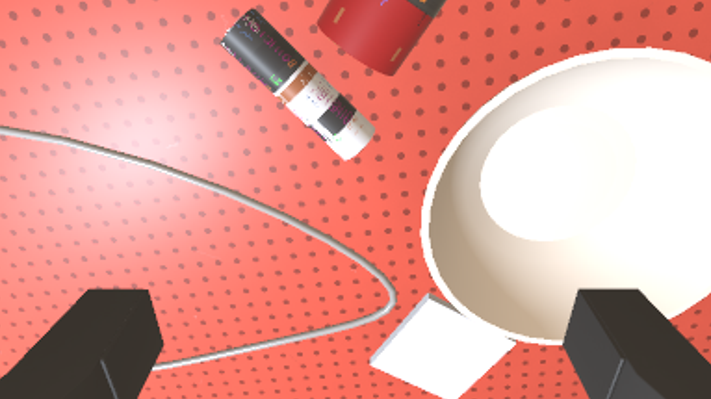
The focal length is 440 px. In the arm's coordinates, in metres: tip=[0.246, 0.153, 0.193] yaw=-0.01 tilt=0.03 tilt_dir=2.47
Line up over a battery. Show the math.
Battery: pixel (297, 84)
Going straight down, the gripper lands at: (370, 111)
Error right in the image ≈ -0.026 m
Error up in the image ≈ 0.016 m
Image right, in the arm's axes = (cos(yaw), sin(yaw)) = (cos(-0.01), sin(-0.01)) = (1.000, -0.010)
Image up, in the arm's axes = (-sin(yaw), cos(yaw)) = (0.010, 1.000)
Move = error right · image right + error up · image up = -0.026 · (1.000, -0.010) + 0.016 · (0.010, 1.000) = (-0.026, 0.016) m
New position = tip + move = (0.246, 0.153) + (-0.026, 0.016) = (0.220, 0.169) m
Distance to move = √((-0.026)² + 0.016²) = 0.031 m
Lined up already (within 0.02 m)? 0.031 ≥ 0.02, so no
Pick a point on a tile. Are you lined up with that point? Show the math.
Tile: pixel (440, 349)
Going straight down, the gripper lands at: (370, 111)
Error right in the image ≈ 0.038 m
Error up in the image ≈ -0.132 m
Image right, in the arm's axes = (cos(yaw), sin(yaw)) = (cos(-0.01), sin(-0.01)) = (1.000, -0.010)
Image up, in the arm's axes = (-sin(yaw), cos(yaw)) = (0.010, 1.000)
Move = error right · image right + error up · image up = 0.038 · (1.000, -0.010) + (-0.132) · (0.010, 1.000) = (0.037, -0.132) m
New position = tip + move = (0.246, 0.153) + (0.037, -0.132) = (0.283, 0.021) m
Distance to move = √(0.037² + (-0.132)²) = 0.137 m
Lined up (within 0.02 m)? 0.137 ≥ 0.02, so no
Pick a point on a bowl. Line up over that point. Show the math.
Bowl: pixel (600, 190)
Going straight down, the gripper lands at: (370, 111)
Error right in the image ≈ 0.101 m
Error up in the image ≈ -0.034 m
Image right, in the arm's axes = (cos(yaw), sin(yaw)) = (cos(-0.01), sin(-0.01)) = (1.000, -0.010)
Image up, in the arm's axes = (-sin(yaw), cos(yaw)) = (0.010, 1.000)
Move = error right · image right + error up · image up = 0.101 · (1.000, -0.010) + (-0.034) · (0.010, 1.000) = (0.101, -0.035) m
New position = tip + move = (0.246, 0.153) + (0.101, -0.035) = (0.347, 0.118) m
Distance to move = √(0.101² + (-0.035)²) = 0.107 m
Lined up already (within 0.02 m)? 0.107 ≥ 0.02, so no
